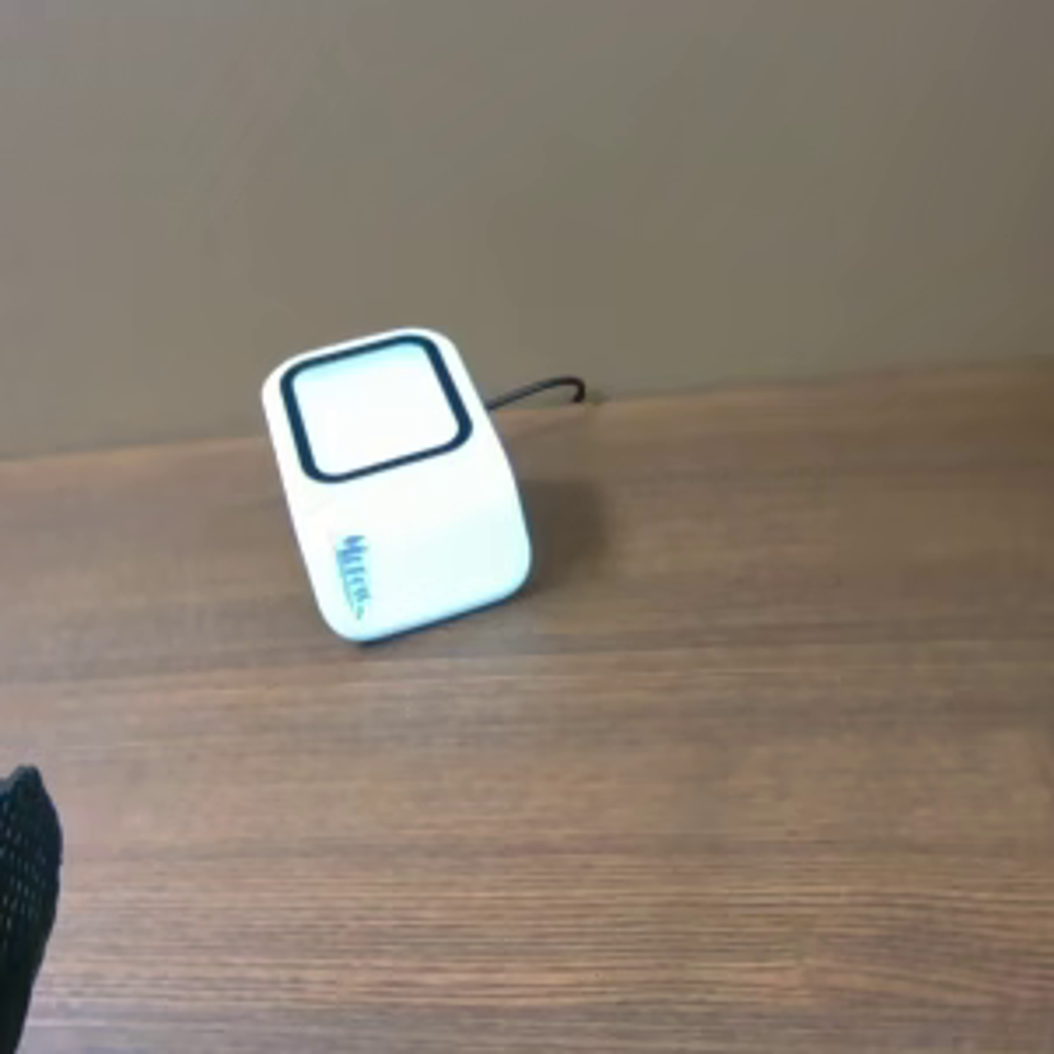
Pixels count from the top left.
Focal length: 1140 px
**how wide would u say the white scanner is
No need to be exact. Use a full sentence.**
Edge to edge, the white scanner spans 0.09 m.

